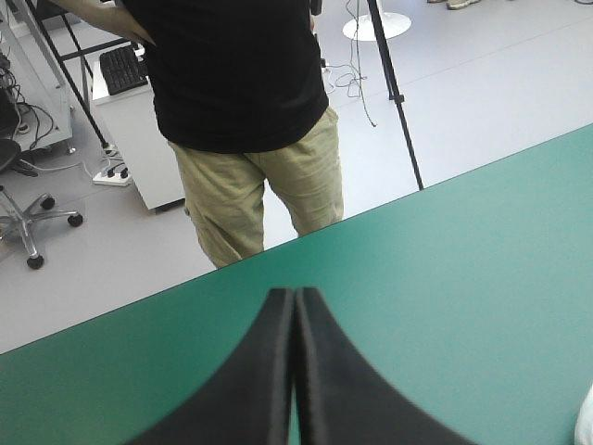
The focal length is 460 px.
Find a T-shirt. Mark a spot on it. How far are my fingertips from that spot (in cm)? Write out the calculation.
Where the fingertips would meet: pixel (298, 320), depth ≈ 12.0 cm
T-shirt: pixel (233, 65), depth ≈ 78.1 cm
Forward = object depth − fingertip depth = 78.1 − 12.0 = 66.1 cm
Right of the fingertips ≈ -10.2 cm
Down from the fingertips ≈ -26.0 cm
Total distance = √(forward² + right² + down²) = √(66.1² + (-10.2)² + (-26.0)²) = 71.8 cm
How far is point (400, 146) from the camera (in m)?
2.123
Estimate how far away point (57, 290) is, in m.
1.882
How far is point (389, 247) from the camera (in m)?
0.672
